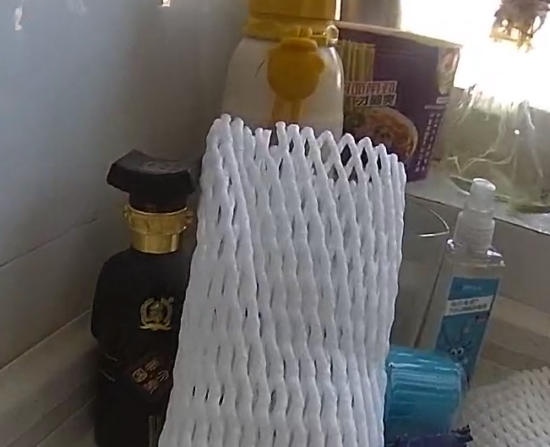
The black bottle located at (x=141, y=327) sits 26.8 cm from the camera.
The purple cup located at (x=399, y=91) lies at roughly 39.7 cm from the camera.
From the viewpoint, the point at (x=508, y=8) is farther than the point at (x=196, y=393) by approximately 17.2 cm.
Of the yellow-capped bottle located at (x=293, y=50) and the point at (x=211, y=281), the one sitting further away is the yellow-capped bottle located at (x=293, y=50).
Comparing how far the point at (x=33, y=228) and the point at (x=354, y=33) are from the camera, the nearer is the point at (x=33, y=228).
